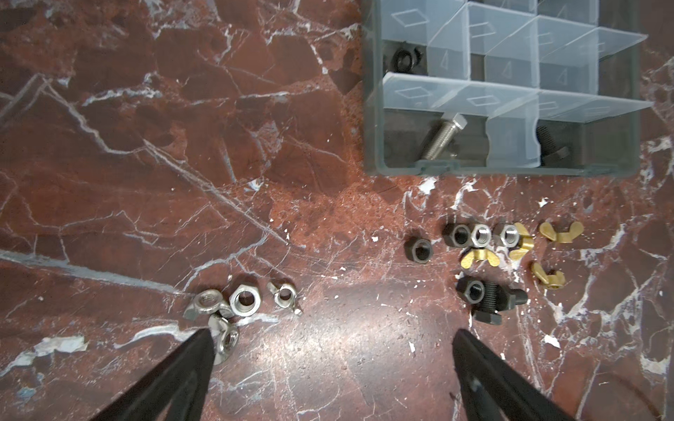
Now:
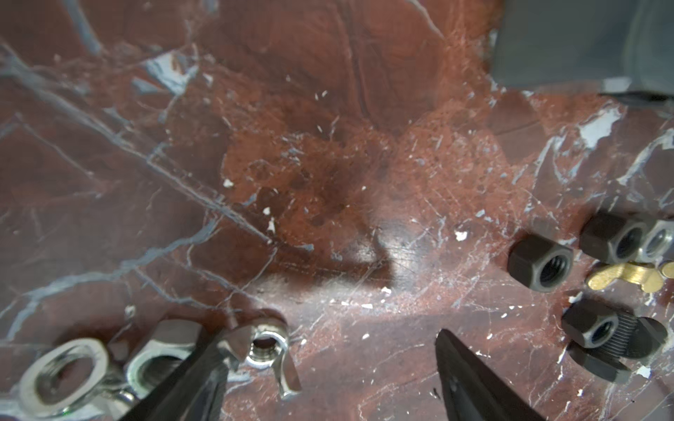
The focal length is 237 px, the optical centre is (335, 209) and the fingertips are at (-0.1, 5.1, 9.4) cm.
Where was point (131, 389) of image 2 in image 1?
[230, 314]
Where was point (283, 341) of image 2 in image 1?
[294, 294]
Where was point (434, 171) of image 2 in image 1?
[354, 210]
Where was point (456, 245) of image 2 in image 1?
[374, 243]
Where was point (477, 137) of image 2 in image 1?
[370, 194]
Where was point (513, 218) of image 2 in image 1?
[400, 229]
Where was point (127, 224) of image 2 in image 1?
[234, 238]
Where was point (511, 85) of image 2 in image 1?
[378, 174]
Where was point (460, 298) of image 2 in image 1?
[384, 274]
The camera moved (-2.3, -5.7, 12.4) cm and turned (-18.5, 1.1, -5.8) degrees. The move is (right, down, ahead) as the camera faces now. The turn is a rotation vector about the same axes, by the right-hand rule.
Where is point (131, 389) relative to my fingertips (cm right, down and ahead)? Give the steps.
Match in image 1: (230, 314)
Lens distortion: small
Corrected for the turn = (230, 314) rotated by (18.5, -1.1, 5.8) degrees = (227, 222)
Parallax in y = 222 - 389 = -167 px
Pixels from centre = 222 - 209 = 13 px
Depth = (focal length · move down - pixels from centre · move ahead) / parallax = (237 · (-5.7) - 13 · 12.4) / (-167) = (-1350.9 - 161.2) / (-167) = -1512.1 / (-167) = 9.1 cm
Right of the camera ≈ -7.9 cm
Down from the camera ≈ 6.5 cm
Offset = (right, down, depth) - fingertips = (-7.9, 6.5, 9.1) - (-0.1, 5.1, 9.4) = (-7.8, 1.4, -0.3) cm
Between the fingers? no
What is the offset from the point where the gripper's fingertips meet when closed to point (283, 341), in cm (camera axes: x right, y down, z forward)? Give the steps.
Match in image 1: (294, 294)
Lens distortion: small
Corrected for the turn = (294, 294) rotated by (18.5, -1.1, 5.8) degrees = (288, 210)
Parallax in y = 210 - 341 = -131 px
Pixels from centre = 210 - 209 = 1 px
Depth = (focal length · move down - pixels from centre · move ahead) / parallax = (237 · (-5.7) - 1 · 12.4) / (-131) = (-1350.9 - 12.4) / (-131) = -1363.3 / (-131) = 10.4 cm
Right of the camera ≈ -2.3 cm
Down from the camera ≈ 5.4 cm
Offset = (right, down, depth) - fingertips = (-2.3, 5.4, 10.4) - (-0.1, 5.1, 9.4) = (-2.2, 0.3, 1.0) cm
Between the fingers? maybe
